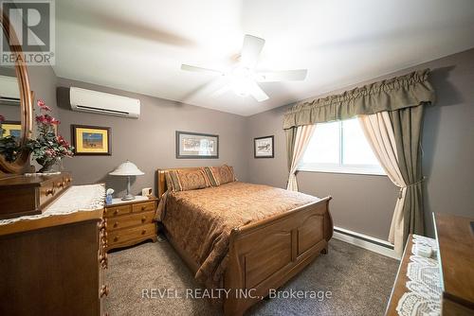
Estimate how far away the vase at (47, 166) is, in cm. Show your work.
Edges: (36, 160), (56, 160)
Physical size: about 15.7 cm
Apparent size = 56 - 36 = 20 px
Focal length: about 160 px
Depth = focal length * physical size / apparent size = 160 * 15.7 / 20 = 125.6 cm
